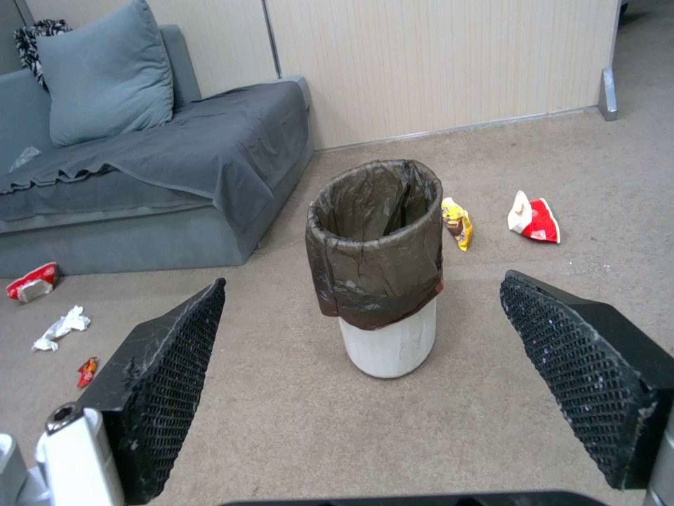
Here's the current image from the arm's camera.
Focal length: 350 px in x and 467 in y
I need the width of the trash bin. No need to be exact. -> Approx. 23 cm
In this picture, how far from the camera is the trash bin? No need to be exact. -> Approx. 55 cm
